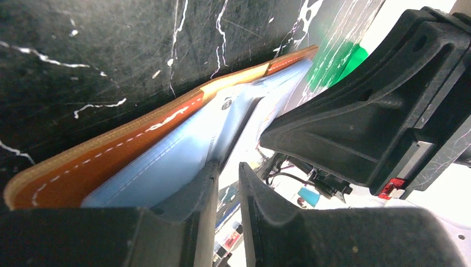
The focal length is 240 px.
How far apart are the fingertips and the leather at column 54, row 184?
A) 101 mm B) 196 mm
A)
